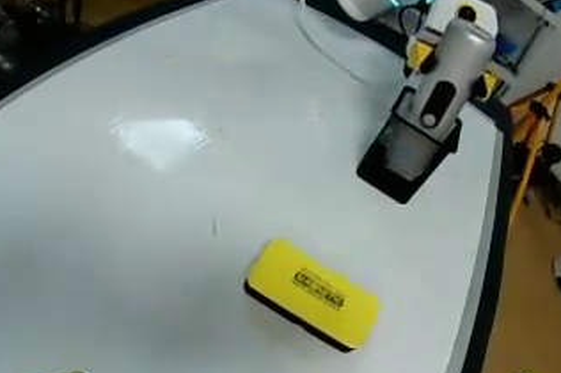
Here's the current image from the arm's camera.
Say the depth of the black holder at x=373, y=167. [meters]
0.427 meters
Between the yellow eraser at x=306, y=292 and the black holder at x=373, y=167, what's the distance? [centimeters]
19.5 centimeters
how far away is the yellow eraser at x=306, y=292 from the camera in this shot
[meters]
0.295 meters
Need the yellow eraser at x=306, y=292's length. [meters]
0.111 meters
